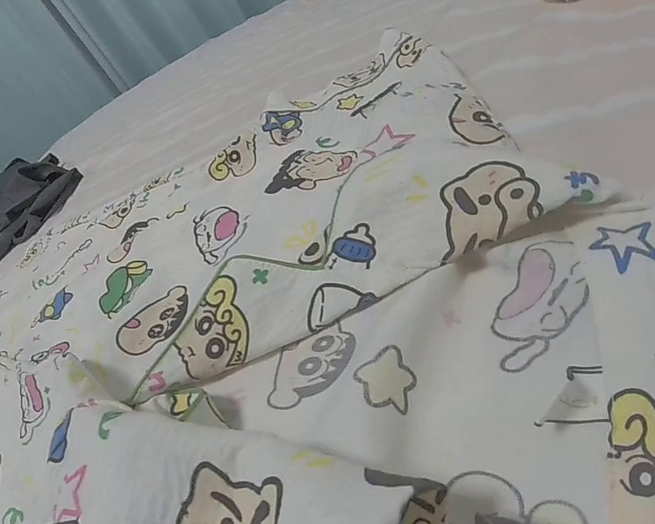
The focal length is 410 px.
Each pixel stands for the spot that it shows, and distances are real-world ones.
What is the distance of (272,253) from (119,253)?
170mm

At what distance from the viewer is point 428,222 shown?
0.544 ft

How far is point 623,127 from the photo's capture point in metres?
0.189

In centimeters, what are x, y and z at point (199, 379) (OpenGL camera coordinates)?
(-5.7, -5.2, -17.4)

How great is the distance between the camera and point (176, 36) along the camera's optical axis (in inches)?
55.14

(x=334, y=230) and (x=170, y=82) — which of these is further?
(x=170, y=82)

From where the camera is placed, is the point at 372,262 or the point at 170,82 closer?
the point at 372,262

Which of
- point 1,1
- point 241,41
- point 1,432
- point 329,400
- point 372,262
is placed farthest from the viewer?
point 1,1

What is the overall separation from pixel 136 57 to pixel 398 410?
1.752 m

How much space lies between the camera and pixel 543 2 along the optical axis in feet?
1.117

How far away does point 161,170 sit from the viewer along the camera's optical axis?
0.437 m

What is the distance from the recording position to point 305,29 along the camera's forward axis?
0.642 metres

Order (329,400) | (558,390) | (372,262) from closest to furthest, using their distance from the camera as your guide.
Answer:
(558,390) < (329,400) < (372,262)

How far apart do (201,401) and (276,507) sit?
2.98 inches

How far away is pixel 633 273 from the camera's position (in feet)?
0.390

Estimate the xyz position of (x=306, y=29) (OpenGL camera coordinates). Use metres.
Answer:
(-0.025, 0.379, -0.642)

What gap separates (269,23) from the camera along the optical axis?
899 mm

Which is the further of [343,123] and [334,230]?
[343,123]

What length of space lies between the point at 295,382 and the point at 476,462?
3.03 inches

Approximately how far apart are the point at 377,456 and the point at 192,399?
0.090 metres

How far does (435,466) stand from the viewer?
4.37 inches

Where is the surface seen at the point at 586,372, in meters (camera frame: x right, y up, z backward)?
(0.077, -0.030, -0.109)

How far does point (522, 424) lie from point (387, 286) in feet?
0.252
